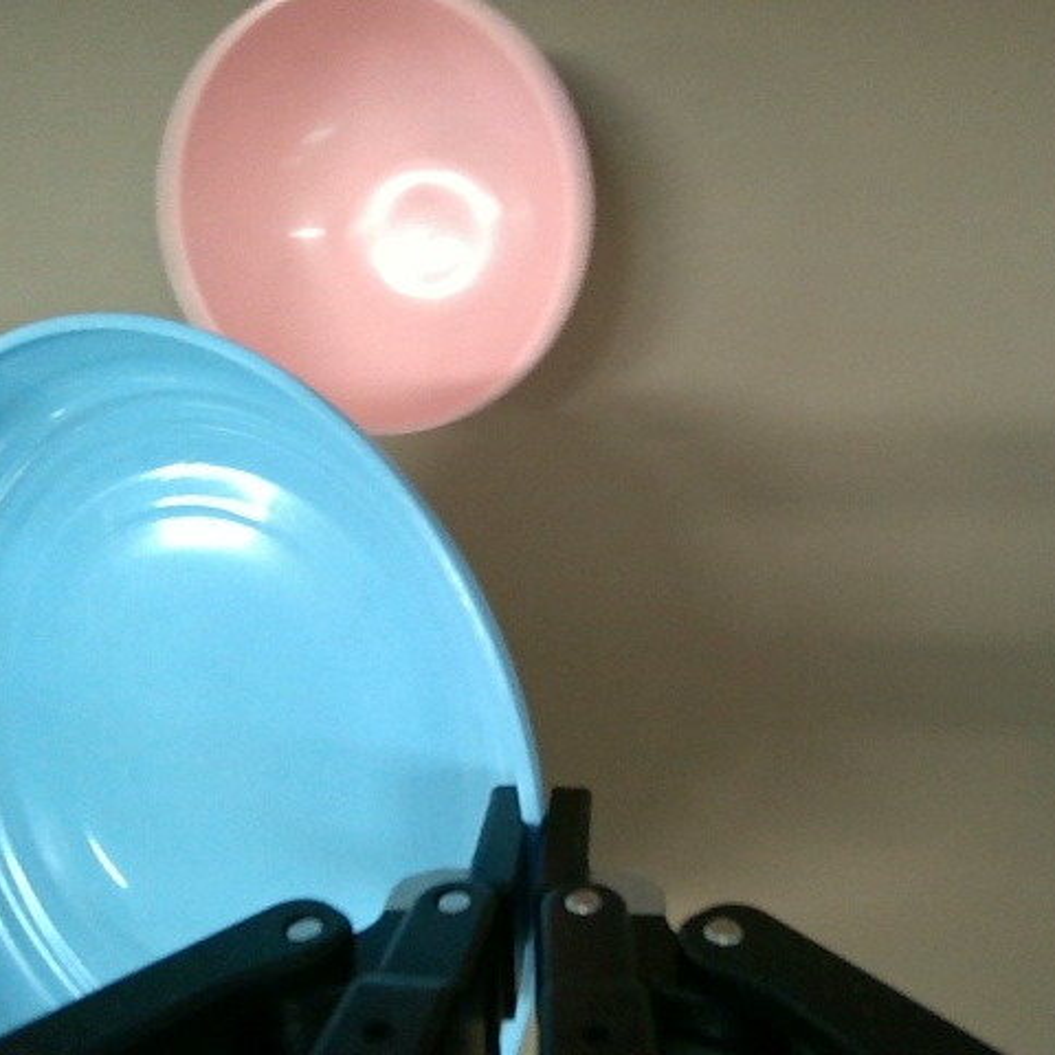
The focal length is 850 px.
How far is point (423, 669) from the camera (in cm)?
17.2
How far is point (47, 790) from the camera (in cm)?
20.7
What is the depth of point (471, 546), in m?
0.333
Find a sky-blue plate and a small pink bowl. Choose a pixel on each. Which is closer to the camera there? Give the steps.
Sky-blue plate: pixel (203, 680), depth: about 19.4 cm
Small pink bowl: pixel (372, 181), depth: about 29.5 cm
Depths: 19.4 < 29.5
Answer: sky-blue plate
